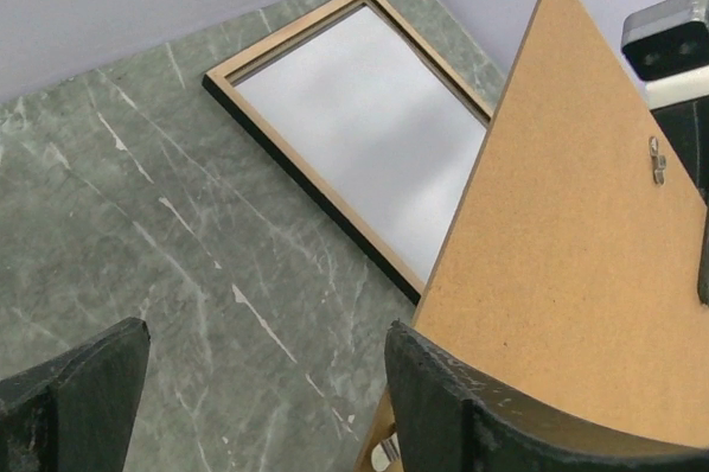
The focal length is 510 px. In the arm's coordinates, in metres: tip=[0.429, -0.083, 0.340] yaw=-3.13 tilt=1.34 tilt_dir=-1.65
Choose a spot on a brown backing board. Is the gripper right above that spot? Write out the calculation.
Brown backing board: pixel (561, 305)
Spot straight below the gripper: (143, 442)
Gap right in the image ≈ 0.113 m
Gap up in the image ≈ 0.021 m
Image right, in the arm's axes = (cos(yaw), sin(yaw)) = (cos(-3.13), sin(-3.13)) = (-1.000, -0.012)
Image up, in the arm's axes = (-sin(yaw), cos(yaw)) = (0.012, -1.000)
Move = gap right × image right + gap up × image up = 0.113 × (-1.000, -0.012) + 0.021 × (0.012, -1.000) = (-0.113, -0.022) m
New position = tip + move = (0.429, -0.083) + (-0.113, -0.022) = (0.316, -0.105) m
Distance to move = √((-0.113)² + (-0.022)²) = 0.115 m
Lined up (within 0.02 m)? 0.115 ≥ 0.02, so no
